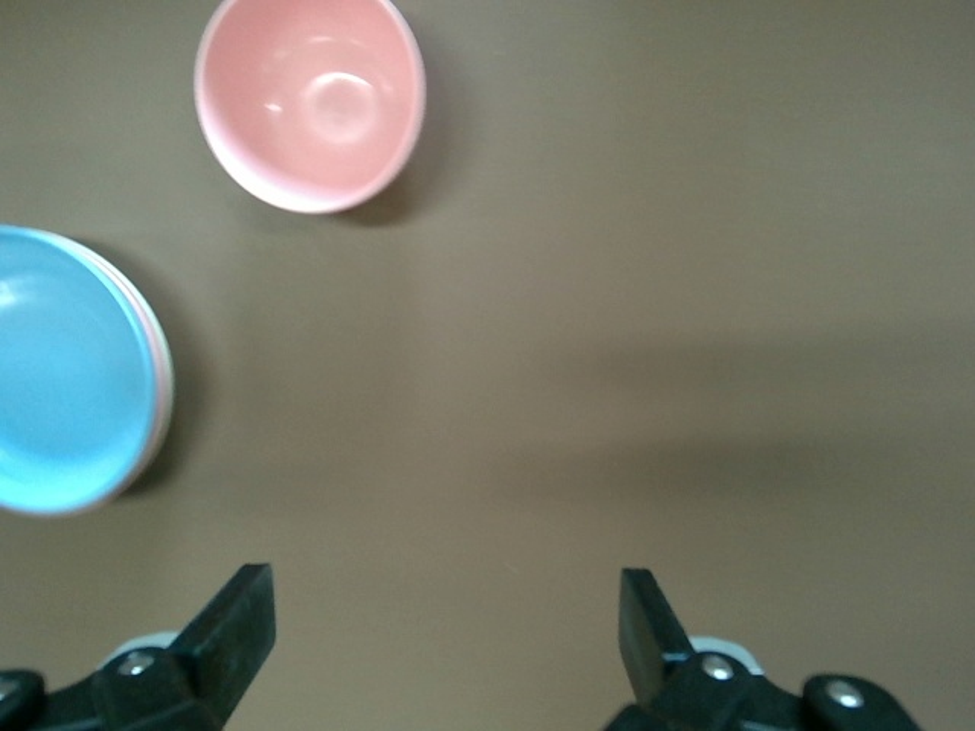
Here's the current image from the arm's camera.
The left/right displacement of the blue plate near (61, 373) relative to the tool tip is 29.9 centimetres to the left.
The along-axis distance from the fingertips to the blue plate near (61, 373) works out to 26.9 centimetres.
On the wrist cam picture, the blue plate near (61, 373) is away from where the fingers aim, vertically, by 2.5 centimetres up.
